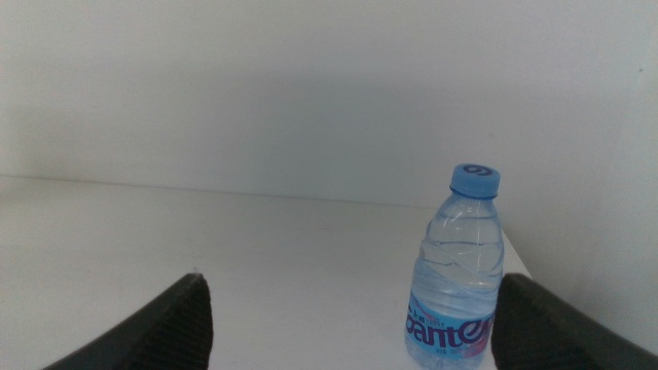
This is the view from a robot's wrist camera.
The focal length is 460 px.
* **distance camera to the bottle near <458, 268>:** 32.9 cm
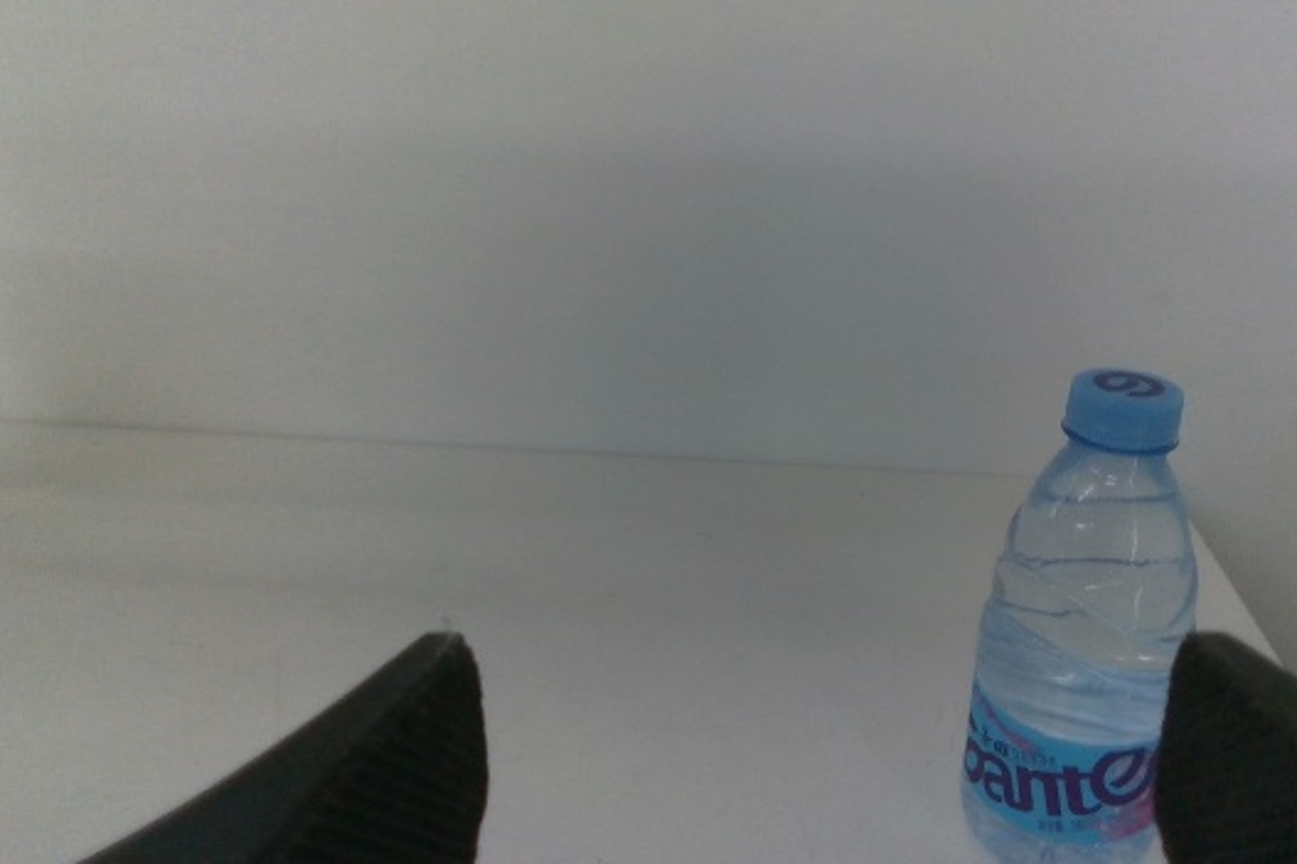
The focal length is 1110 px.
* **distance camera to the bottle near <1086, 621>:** 32.5 cm
